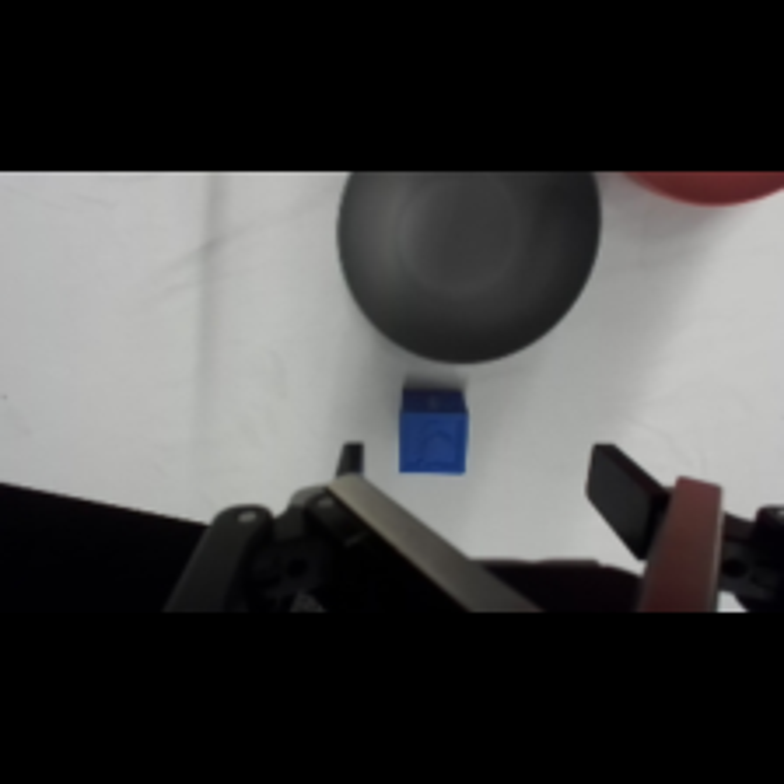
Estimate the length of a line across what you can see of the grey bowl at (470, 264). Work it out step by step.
Physical span ≈ 17.2 cm
Opposite edges: (344, 267), (589, 267)
Span in pixels = 589 − 344 = 245 px
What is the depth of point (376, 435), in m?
0.409
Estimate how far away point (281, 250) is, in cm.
35.2
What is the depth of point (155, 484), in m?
0.439
